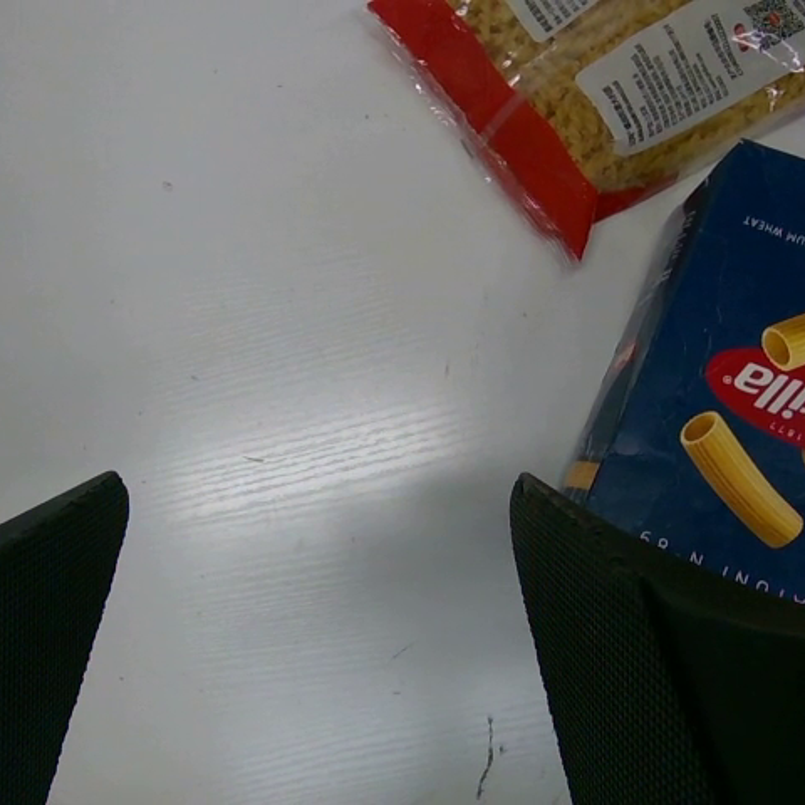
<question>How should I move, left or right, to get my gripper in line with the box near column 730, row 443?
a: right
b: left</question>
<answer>a</answer>
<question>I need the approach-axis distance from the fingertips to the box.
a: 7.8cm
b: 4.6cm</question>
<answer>a</answer>
